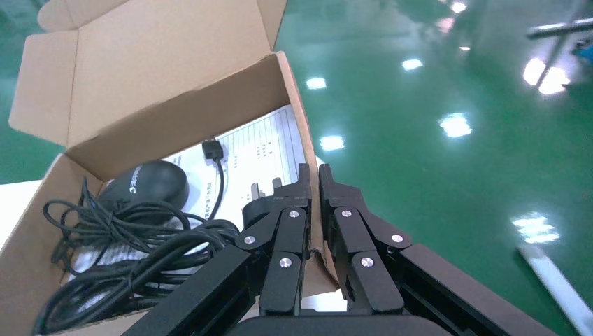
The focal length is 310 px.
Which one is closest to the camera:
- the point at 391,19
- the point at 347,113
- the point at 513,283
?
the point at 513,283

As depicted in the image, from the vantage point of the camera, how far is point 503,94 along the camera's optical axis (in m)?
1.513

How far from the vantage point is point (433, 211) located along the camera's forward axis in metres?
1.132

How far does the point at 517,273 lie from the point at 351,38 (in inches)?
65.53

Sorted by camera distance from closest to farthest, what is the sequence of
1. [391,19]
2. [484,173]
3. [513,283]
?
[513,283] < [484,173] < [391,19]

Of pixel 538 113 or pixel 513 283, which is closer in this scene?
pixel 513 283

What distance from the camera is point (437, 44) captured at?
6.146 feet

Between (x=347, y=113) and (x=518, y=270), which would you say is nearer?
(x=518, y=270)

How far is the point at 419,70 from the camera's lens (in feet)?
5.647

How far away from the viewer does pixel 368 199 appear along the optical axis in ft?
3.921

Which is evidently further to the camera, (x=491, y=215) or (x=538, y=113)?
(x=538, y=113)

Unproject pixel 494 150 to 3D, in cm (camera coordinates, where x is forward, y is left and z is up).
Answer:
(128.5, -83.3, 8.7)

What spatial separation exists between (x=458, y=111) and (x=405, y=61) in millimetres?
503

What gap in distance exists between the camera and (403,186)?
121.5 cm

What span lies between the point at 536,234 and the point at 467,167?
335 millimetres

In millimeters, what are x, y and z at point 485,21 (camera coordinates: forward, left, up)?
(2003, -1242, 995)

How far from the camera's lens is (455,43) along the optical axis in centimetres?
186.7

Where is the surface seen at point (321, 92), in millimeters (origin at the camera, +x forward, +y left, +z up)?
(1684, -126, 438)

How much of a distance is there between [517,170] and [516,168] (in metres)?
0.011

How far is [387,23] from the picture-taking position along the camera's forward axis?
83.53 inches

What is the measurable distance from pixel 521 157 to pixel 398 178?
20.35 inches

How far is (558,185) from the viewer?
114.2 cm

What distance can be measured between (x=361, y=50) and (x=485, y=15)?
931mm
